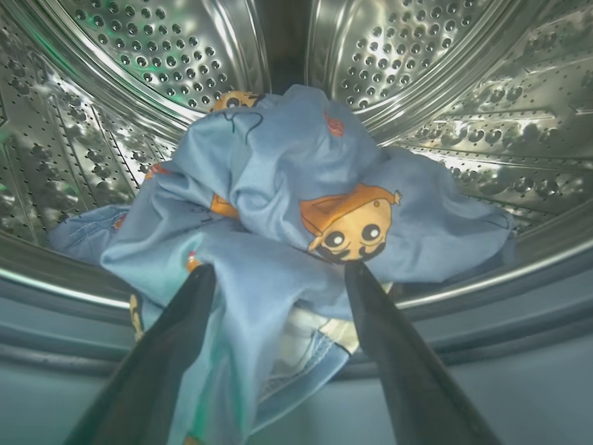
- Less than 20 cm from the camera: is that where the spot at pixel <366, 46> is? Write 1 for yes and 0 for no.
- 0
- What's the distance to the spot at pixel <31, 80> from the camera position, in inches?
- 10 in
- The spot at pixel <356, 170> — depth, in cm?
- 15 cm
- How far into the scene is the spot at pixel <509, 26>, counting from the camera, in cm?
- 30 cm
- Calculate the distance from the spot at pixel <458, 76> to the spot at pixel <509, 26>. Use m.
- 0.06 m
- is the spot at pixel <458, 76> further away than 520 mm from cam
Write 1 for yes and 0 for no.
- 0
